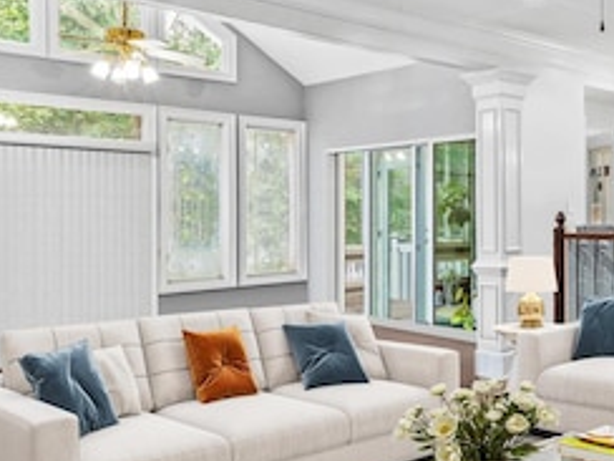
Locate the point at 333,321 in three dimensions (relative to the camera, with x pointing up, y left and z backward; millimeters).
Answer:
(-489, -164, -4547)

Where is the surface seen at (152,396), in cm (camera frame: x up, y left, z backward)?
(-77, 68, -412)

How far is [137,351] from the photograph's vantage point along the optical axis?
13.7 feet

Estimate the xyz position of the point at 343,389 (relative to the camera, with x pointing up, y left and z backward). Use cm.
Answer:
(-80, -20, -423)

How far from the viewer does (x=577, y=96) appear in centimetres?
728

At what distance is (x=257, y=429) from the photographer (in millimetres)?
3699

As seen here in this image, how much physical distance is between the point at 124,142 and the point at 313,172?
7.25 feet

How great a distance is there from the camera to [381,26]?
234 inches

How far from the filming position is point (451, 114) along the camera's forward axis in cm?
805

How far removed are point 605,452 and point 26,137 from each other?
6.35 meters

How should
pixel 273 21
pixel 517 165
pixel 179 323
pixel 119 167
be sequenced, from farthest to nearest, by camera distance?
pixel 119 167
pixel 517 165
pixel 273 21
pixel 179 323

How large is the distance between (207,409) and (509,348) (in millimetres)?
3417

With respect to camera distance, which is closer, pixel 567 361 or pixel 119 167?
pixel 567 361

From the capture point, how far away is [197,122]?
29.3 ft

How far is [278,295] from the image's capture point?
959cm

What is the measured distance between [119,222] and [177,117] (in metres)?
1.20

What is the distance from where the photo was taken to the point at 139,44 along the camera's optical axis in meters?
6.54

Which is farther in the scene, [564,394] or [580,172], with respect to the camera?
[580,172]

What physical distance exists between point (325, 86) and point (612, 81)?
335 cm

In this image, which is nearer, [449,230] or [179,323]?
[179,323]

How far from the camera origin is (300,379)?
4.47m

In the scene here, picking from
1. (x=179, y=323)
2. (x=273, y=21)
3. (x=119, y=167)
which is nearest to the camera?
(x=179, y=323)

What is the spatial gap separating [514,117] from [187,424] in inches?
165
